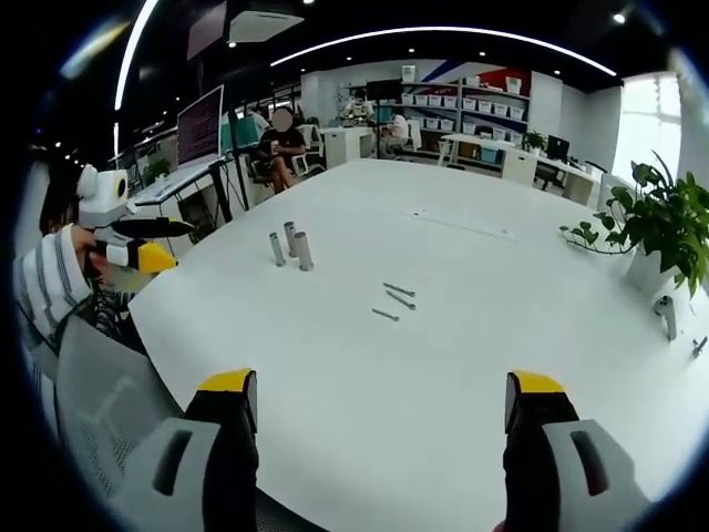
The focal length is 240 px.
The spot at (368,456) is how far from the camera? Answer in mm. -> 170 mm
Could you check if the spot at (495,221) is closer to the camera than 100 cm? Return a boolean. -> true
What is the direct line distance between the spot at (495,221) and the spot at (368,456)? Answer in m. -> 0.580 m
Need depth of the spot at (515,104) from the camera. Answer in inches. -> 128.1 in
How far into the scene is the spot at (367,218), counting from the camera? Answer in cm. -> 54.4 cm
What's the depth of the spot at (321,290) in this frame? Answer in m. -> 0.354 m
